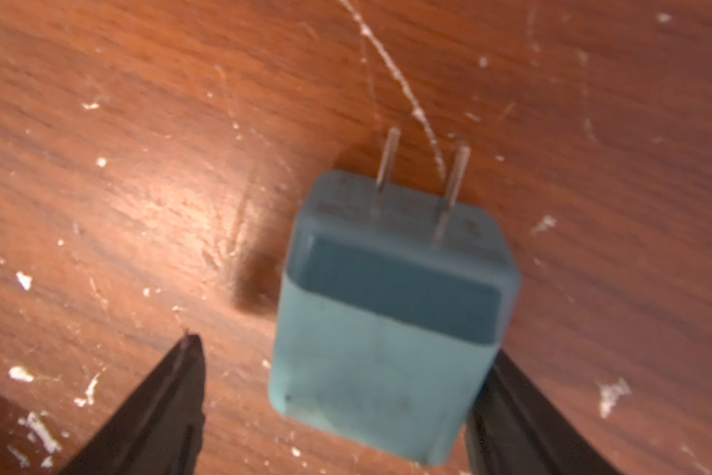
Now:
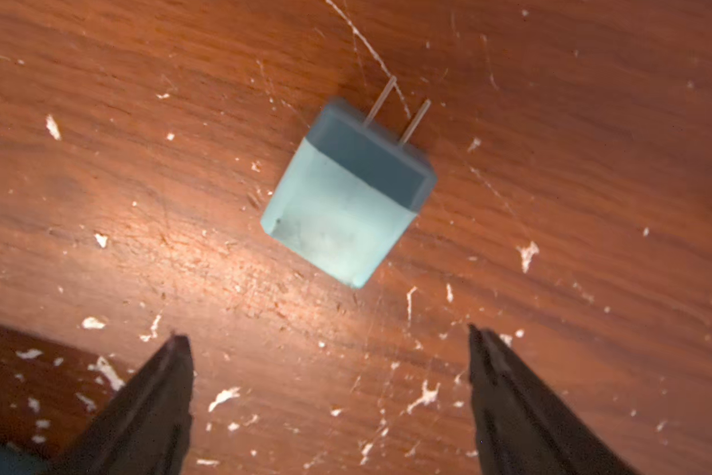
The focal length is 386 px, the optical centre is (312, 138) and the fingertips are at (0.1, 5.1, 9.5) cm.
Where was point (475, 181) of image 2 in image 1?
[541, 279]
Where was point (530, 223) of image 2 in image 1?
[626, 354]
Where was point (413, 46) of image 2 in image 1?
[458, 62]
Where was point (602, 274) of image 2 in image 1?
out of view
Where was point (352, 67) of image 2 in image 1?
[358, 87]
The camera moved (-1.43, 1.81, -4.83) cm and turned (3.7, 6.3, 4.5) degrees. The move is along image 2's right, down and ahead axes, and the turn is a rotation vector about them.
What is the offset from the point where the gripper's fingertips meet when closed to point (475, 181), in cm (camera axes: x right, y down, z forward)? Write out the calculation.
In image 1: (541, 279)
Lens distortion: small
Corrected for the turn = (541, 279) rotated by (-3.7, -6.3, -4.5) degrees = (502, 282)
Parallax in y = 282 − 181 = 101 px
Pixels from centre = 282 − 138 = 144 px
Depth = (focal length × move down − pixels from centre × move ahead) ÷ parallax = (386 × 1.81 − 144 × (-4.83)) ÷ 101 = (698.66 − (-695.52)) ÷ 101 = 1394.18 ÷ 101 = 13.8 cm
Right of the camera ≈ 5.8 cm
Down from the camera ≈ 1.4 cm
From the fingertips = (right, down, depth) − fingertips = (5.8, 1.4, 13.8) − (0.1, 5.1, 9.5) = (5.7, -3.7, 4.3) cm
Between the fingers? no
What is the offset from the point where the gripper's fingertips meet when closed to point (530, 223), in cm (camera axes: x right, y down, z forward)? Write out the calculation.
In image 1: (626, 354)
Lens distortion: small
Corrected for the turn = (626, 354) rotated by (-3.7, -6.3, -4.5) degrees = (586, 346)
Parallax in y = 346 − 223 = 123 px
Pixels from centre = 346 − 138 = 208 px
Depth = (focal length × move down − pixels from centre × move ahead) ÷ parallax = (386 × 1.81 − 208 × (-4.83)) ÷ 123 = (698.66 − (-1004.64)) ÷ 123 = 1703.3 ÷ 123 = 13.8 cm
Right of the camera ≈ 7.8 cm
Down from the camera ≈ 2.8 cm
From the fingertips = (right, down, depth) − fingertips = (7.8, 2.8, 13.8) − (0.1, 5.1, 9.5) = (7.7, -2.3, 4.3) cm
Between the fingers? no
